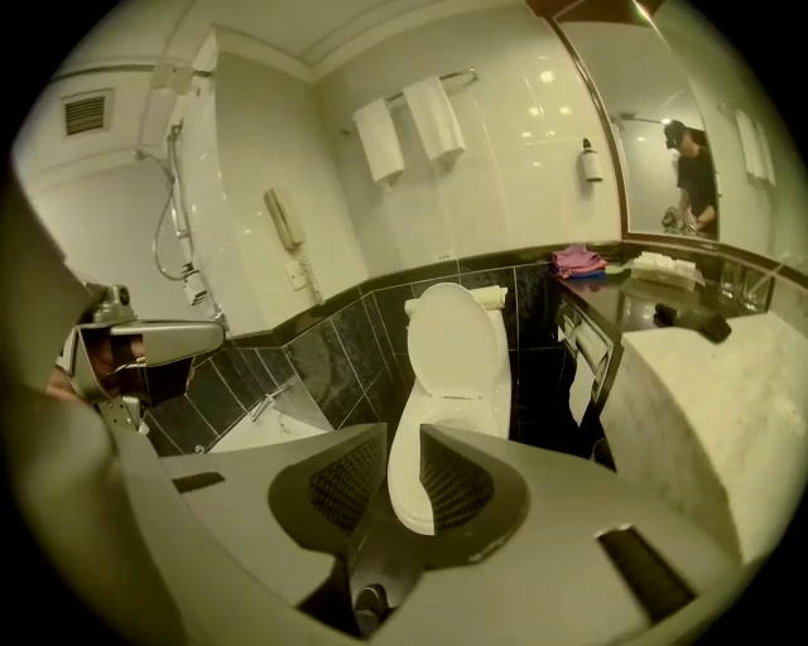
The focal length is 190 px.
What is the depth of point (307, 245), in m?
0.64
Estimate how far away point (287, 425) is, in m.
0.86
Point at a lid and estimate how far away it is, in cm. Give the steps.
Position in the image: (452, 346)
Opposite edges: (408, 349), (495, 333)
Apparent size = √((495 − 408)² + (349 − 333)²) = 88 px
Real size ≈ 34.3 cm
Depth = focal length × real size / apparent size = 190 × 34.3 / 88 = 74.1 cm
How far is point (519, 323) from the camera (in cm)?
79.3
